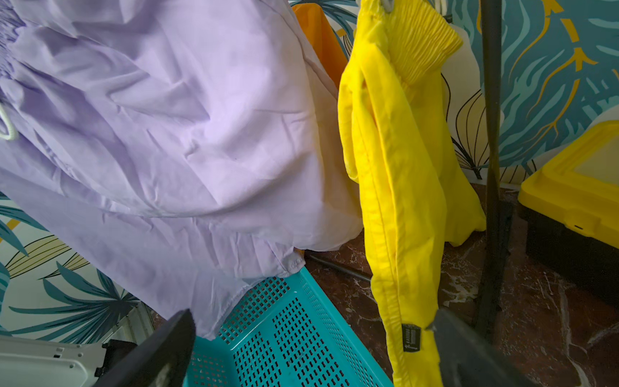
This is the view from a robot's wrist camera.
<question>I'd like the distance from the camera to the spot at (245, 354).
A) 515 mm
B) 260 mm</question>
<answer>A)</answer>
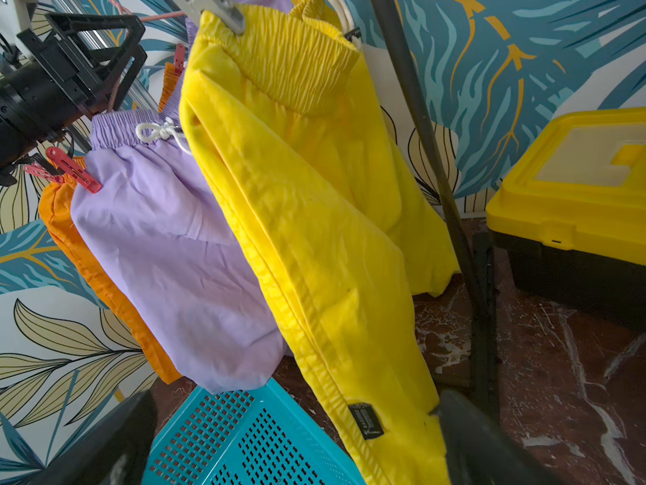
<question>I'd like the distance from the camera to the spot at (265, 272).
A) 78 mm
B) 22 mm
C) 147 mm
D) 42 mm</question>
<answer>C)</answer>
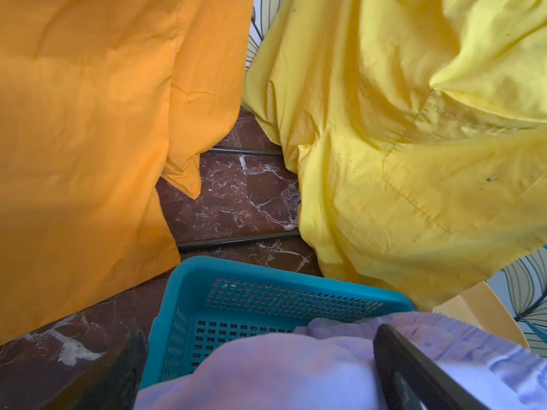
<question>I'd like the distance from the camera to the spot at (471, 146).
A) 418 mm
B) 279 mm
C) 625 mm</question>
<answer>B)</answer>
